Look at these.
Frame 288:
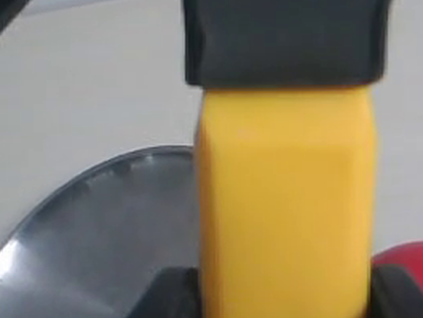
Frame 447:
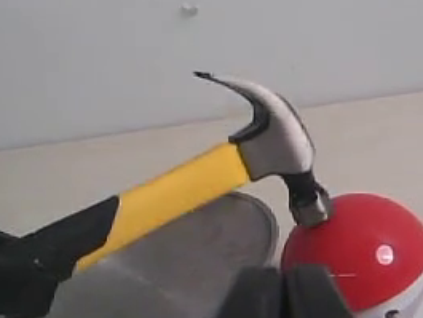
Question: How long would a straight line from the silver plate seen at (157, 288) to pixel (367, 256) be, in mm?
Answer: 209

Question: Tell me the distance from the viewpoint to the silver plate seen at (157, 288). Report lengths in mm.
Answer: 596

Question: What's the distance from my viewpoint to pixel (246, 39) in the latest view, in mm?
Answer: 791

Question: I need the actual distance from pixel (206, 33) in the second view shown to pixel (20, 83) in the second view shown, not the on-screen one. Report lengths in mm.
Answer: 279

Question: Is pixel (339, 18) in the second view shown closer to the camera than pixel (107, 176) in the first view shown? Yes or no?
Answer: No.

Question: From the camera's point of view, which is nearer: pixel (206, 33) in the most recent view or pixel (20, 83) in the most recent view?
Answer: pixel (206, 33) in the most recent view

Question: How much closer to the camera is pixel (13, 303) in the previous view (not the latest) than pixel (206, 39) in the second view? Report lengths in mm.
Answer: 323

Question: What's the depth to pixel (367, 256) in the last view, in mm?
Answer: 434

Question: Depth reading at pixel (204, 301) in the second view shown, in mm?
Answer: 557

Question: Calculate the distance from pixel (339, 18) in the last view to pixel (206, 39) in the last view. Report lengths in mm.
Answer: 151

